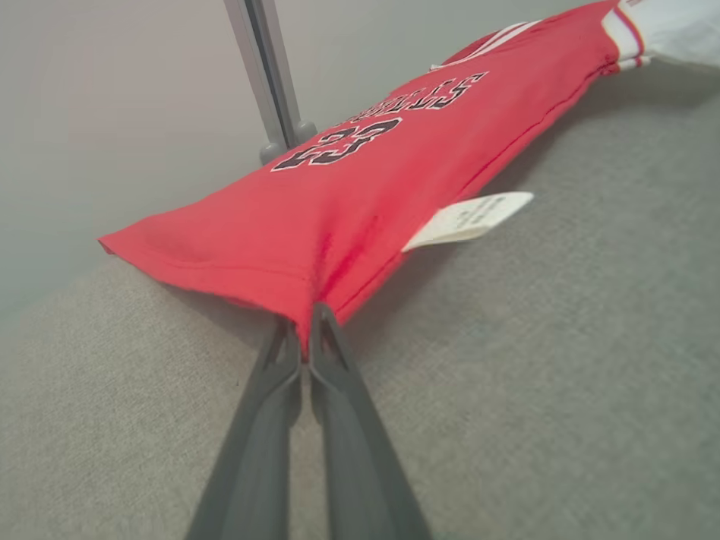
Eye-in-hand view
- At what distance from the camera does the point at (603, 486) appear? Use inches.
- Around 5.0 in.
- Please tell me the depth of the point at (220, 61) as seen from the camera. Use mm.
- I'd say 463 mm.
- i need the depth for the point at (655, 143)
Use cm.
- Maybe 23.4 cm.
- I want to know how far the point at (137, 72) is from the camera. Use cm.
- Close to 40.3 cm.
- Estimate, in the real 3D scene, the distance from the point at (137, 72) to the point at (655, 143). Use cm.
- Close to 49.1 cm.
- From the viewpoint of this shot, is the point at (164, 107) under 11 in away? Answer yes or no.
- no
